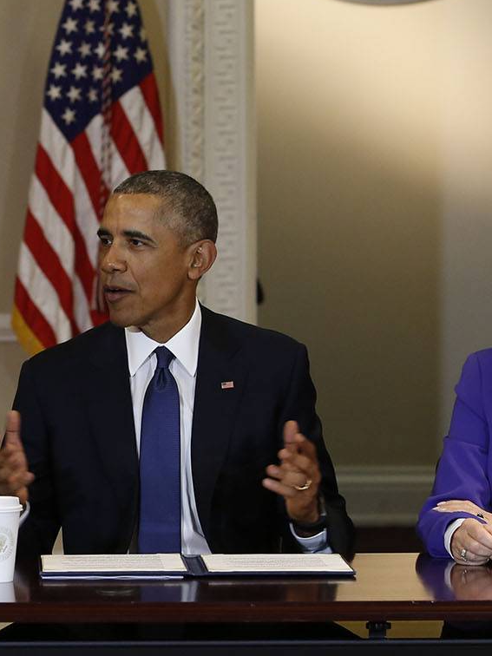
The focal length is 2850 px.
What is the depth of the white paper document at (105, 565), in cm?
439.1
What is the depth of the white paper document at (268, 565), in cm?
446.1
